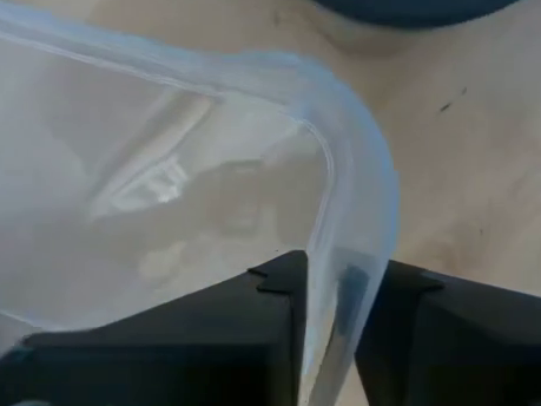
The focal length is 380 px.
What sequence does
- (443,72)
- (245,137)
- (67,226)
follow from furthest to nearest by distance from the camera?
1. (67,226)
2. (245,137)
3. (443,72)

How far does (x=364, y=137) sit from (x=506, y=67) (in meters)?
0.048

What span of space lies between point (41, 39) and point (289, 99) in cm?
9.9

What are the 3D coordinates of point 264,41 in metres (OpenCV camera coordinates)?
(-0.002, -0.054, 0.129)

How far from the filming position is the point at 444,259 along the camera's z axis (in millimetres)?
134

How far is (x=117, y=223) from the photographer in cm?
16.4

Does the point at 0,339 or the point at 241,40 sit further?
the point at 0,339

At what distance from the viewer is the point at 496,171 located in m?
0.124

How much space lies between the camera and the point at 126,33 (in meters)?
0.139

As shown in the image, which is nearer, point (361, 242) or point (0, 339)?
point (361, 242)

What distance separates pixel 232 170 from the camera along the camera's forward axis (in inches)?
5.72

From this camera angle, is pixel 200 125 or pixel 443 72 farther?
pixel 200 125

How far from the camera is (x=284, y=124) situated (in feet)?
0.449

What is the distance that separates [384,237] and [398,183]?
0.020 metres

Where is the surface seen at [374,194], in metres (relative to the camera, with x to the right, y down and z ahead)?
(0.037, -0.003, 0.136)

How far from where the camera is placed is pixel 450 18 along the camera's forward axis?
116 millimetres

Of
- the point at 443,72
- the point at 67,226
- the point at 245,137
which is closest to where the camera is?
the point at 443,72

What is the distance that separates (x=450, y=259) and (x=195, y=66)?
11.4 centimetres

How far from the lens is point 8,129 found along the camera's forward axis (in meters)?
0.162

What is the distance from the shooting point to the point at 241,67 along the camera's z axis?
0.435ft

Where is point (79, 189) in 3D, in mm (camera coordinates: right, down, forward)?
(-80, -6, 162)
